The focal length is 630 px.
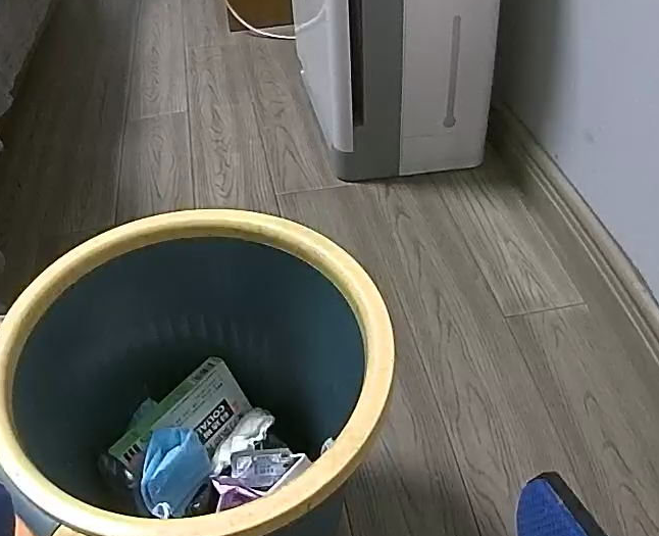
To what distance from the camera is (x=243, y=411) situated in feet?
1.808

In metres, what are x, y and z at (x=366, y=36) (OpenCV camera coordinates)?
(0.053, -0.303, 0.782)

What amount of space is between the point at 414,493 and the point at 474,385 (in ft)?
0.493

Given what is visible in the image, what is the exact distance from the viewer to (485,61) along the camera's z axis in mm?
842

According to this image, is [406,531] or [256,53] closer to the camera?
[406,531]

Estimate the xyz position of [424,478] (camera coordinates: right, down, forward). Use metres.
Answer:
(0.097, 0.205, 0.590)

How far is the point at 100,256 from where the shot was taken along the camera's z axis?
44.1 centimetres

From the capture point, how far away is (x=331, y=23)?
30.87 inches

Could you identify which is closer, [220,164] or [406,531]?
[406,531]

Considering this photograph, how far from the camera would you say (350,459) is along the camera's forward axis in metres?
0.314

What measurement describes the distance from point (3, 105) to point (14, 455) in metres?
0.766

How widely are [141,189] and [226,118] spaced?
235 mm

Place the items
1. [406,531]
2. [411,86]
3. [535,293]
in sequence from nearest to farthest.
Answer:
[406,531], [535,293], [411,86]

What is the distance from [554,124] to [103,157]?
72.4 centimetres

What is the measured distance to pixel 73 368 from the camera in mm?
446

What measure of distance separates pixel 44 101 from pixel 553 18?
997 millimetres

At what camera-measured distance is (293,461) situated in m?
0.515

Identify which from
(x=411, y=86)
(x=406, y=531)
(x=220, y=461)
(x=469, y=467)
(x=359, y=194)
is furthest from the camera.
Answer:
(x=359, y=194)

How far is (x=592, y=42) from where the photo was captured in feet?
2.243

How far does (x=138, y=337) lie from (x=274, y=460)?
6.05 inches

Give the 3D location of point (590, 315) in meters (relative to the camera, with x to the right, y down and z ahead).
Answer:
(0.330, 0.055, 0.742)

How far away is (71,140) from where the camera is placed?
1.066 metres

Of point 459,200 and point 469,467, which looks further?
point 459,200
